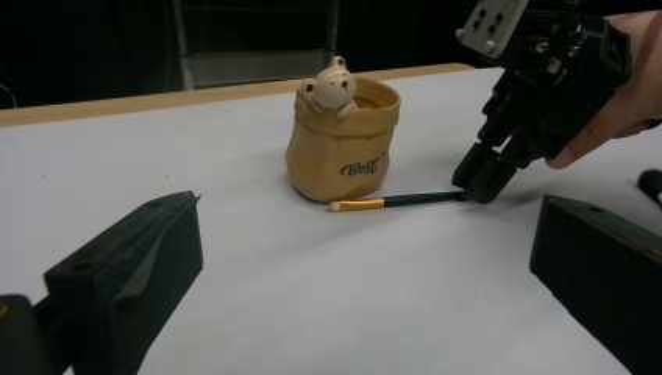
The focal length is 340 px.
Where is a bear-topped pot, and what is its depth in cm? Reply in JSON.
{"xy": [336, 155], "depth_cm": 23.8}
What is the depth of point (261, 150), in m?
0.321
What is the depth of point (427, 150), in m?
0.349
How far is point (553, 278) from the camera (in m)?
0.081
